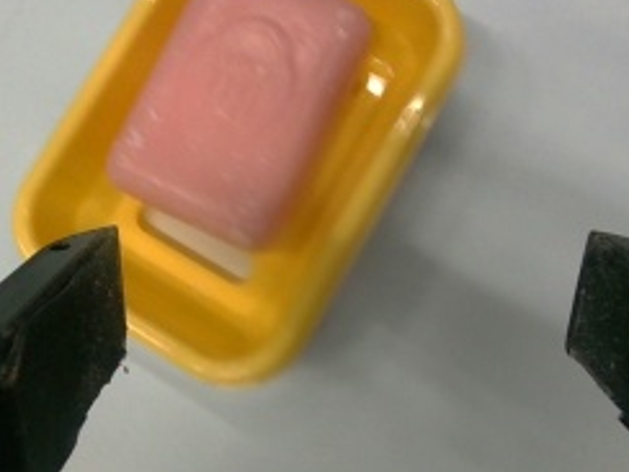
is point (140, 34) nearer to camera compared to point (27, 308)
True or false?
=> False.
is point (601, 194) nearer to camera compared to the soap at (243, 119)
True or false?
=> False.
is point (150, 130) nearer to camera compared to point (150, 468)
True or false?
=> True.
